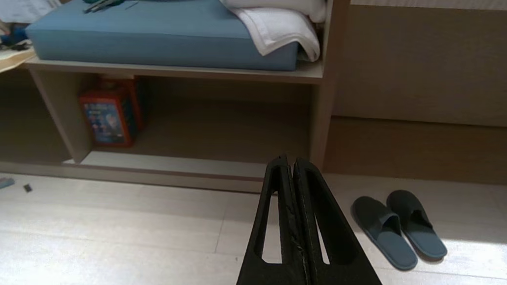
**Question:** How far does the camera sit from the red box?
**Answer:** Roughly 106.6 centimetres

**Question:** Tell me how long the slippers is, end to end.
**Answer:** Roughly 26.1 centimetres

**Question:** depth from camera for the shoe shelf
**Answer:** Roughly 107.1 centimetres

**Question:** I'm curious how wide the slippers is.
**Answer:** Roughly 10.2 centimetres

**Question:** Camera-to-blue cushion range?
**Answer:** Roughly 79.1 centimetres

